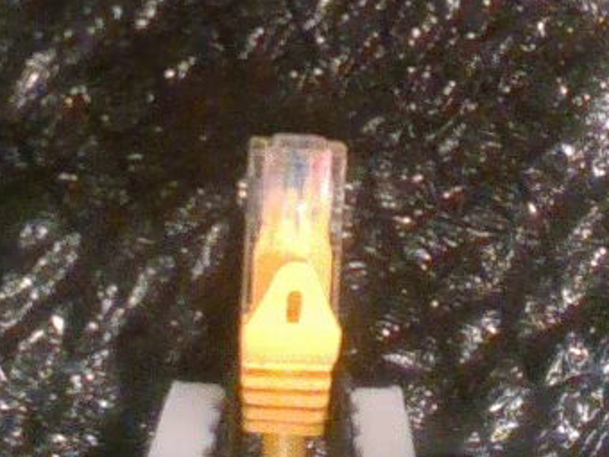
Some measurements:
Query: How far is pixel (334, 33) from where the picture was taken (cm)? Digits only.
Result: 12.9
Query: How much distance separates the camera from pixel (171, 133) (cm)? Digits only.
Result: 13.1
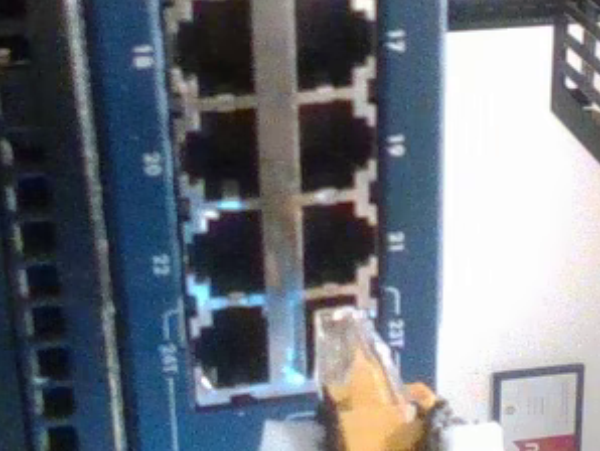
Query: How far is the port block seen at (262, 69) from where the picture was taken (cm)? Digits only.
Result: 15.1
Query: How much distance separates the camera from pixel (576, 313) (cm)? Digits only.
Result: 436.4
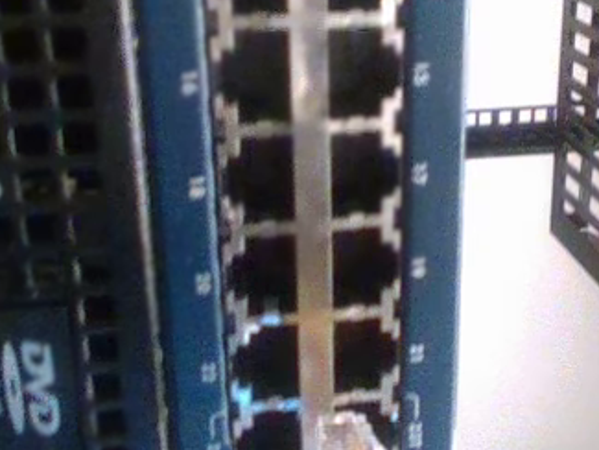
Query: How far is the blue switch seen at (187, 332) from where the picture was taken (cm)? Digits only.
Result: 16.1
Query: How much distance separates the camera from the port block seen at (306, 192) (cm)? Digits only.
Result: 15.7
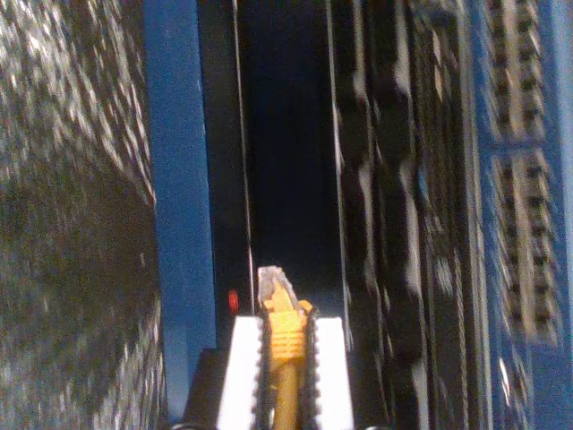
Query: How far is pixel (12, 171) from where the picture was taken (cm)? Digits only.
Result: 29.1
Query: How much distance separates the camera from pixel (353, 149) (cm)? Digits only.
Result: 33.4
